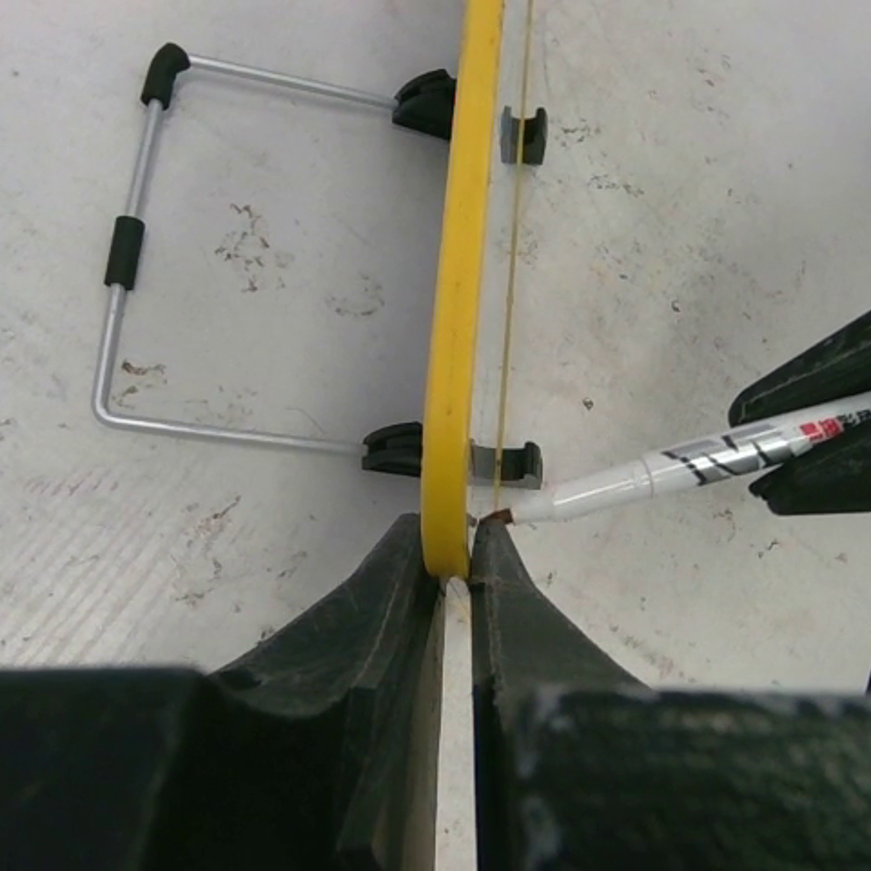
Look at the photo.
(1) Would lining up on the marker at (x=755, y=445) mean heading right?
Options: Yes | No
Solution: Yes
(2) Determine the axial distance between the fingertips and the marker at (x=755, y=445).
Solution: 0.022 metres.
